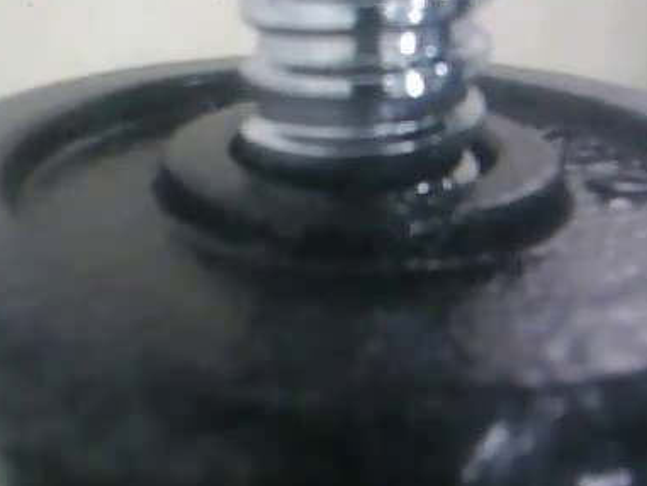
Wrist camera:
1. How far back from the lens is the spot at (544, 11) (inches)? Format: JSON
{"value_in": 9.0}
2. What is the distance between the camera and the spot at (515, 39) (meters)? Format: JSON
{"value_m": 0.230}
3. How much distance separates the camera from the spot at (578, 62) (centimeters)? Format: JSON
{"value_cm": 22.5}
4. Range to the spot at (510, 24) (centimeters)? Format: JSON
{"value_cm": 23.1}
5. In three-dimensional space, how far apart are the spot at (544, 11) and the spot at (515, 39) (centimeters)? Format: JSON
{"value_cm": 1.1}
